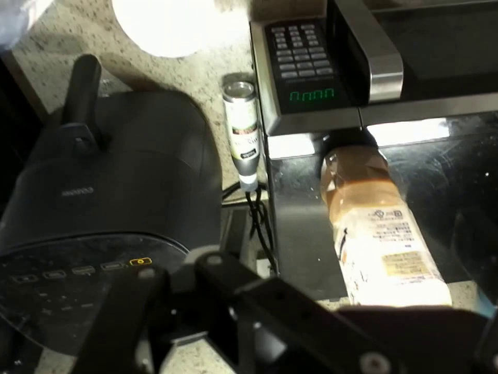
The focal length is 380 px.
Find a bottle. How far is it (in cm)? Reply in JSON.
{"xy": [392, 278], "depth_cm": 25.3}
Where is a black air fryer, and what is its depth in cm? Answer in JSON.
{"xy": [113, 208], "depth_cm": 42.6}
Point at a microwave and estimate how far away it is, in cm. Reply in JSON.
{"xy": [468, 83], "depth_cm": 38.0}
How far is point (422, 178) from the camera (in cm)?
40.8
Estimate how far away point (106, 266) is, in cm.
42.9
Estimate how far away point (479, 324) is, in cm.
9.2
